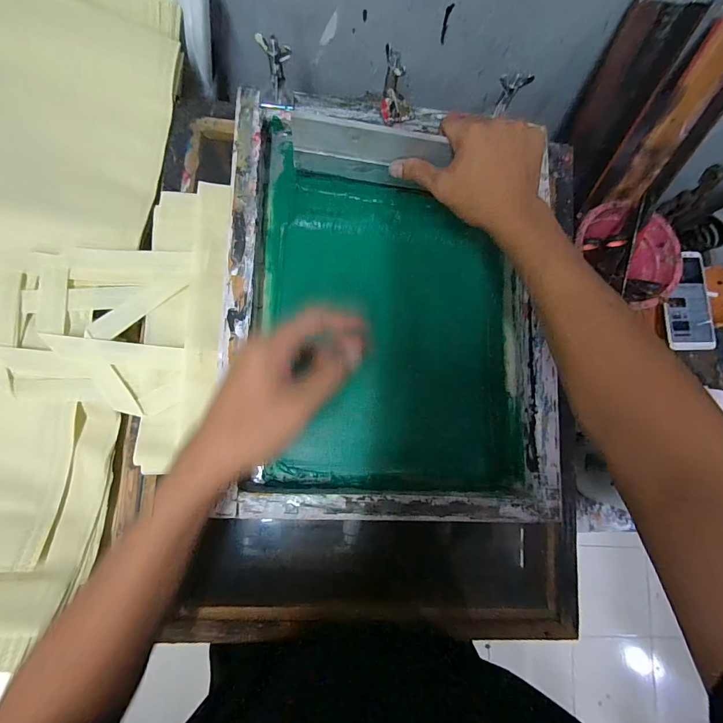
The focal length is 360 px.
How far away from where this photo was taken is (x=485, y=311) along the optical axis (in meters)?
0.429

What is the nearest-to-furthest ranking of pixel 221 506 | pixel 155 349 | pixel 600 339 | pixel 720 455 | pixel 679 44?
1. pixel 720 455
2. pixel 600 339
3. pixel 221 506
4. pixel 155 349
5. pixel 679 44

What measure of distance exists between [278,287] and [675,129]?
57.8cm

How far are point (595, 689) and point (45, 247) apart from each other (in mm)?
1746

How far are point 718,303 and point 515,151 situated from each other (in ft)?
1.796

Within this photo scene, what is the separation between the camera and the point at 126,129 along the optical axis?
42.7cm

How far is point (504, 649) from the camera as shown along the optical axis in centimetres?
127.2

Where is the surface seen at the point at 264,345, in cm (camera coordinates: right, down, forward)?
(-6.2, -1.0, 23.2)

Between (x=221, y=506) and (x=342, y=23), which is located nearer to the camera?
(x=221, y=506)

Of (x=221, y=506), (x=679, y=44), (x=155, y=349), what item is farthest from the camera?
(x=679, y=44)

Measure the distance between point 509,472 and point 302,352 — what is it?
294mm

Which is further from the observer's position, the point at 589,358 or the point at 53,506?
the point at 53,506

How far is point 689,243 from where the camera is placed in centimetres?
59.0

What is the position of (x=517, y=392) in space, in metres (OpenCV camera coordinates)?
(0.181, 0.037, 0.423)

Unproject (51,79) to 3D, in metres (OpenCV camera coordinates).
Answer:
(-0.351, -0.319, 0.413)

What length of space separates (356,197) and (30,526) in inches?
19.36

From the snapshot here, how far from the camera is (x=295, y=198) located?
1.397ft

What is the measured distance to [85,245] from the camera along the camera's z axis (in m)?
0.395

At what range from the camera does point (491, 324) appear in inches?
16.93

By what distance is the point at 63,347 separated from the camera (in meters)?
0.371

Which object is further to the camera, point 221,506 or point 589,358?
point 221,506

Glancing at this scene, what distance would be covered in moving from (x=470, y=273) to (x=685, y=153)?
15.64 inches

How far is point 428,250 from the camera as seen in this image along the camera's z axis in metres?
0.429
